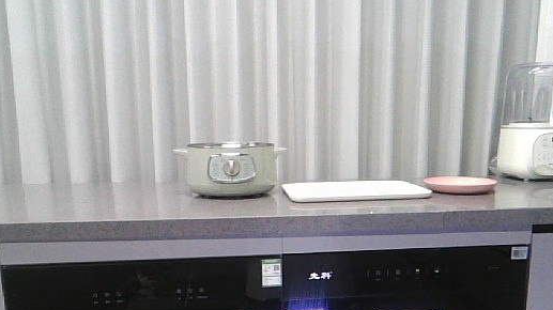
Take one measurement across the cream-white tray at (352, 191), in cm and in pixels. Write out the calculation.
True size ≈ 39.2 cm
Edge pixels: (284, 193), (429, 189)
Size in the image = sqrt((429 - 284)^2 + (193 - 189)^2) = 145 px
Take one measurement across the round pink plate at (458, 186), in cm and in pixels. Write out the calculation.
True size ≈ 18.1 cm
Edge pixels: (426, 186), (495, 186)
Size in the image = 495 - 426 = 69 px
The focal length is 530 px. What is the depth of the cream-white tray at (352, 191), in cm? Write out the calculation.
Distance = focal length * true size / size in the image = 530 * 39.2 / 145 = 143.3 cm
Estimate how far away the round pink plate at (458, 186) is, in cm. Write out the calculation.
Distance = focal length * true size / size in the image = 530 * 18.1 / 69 = 139.0 cm
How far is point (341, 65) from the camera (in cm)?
172.1
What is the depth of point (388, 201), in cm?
131.9
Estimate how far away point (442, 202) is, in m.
1.293
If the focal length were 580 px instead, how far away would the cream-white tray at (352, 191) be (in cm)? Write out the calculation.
Distance = focal length * true size / size in the image = 580 * 39.2 / 145 = 156.8 cm
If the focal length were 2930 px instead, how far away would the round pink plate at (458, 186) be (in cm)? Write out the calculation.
Distance = focal length * true size / size in the image = 2930 * 18.1 / 69 = 768.6 cm
